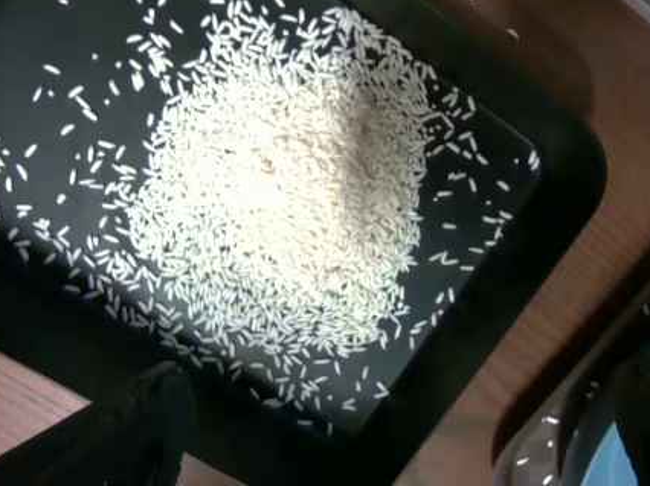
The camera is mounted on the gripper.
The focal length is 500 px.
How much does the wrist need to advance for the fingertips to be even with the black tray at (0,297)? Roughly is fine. Approx. 0.09 metres.
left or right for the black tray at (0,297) Looks like left.
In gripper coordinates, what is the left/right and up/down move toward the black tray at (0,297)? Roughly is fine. Move the gripper 0.16 metres left and 0.04 metres down.
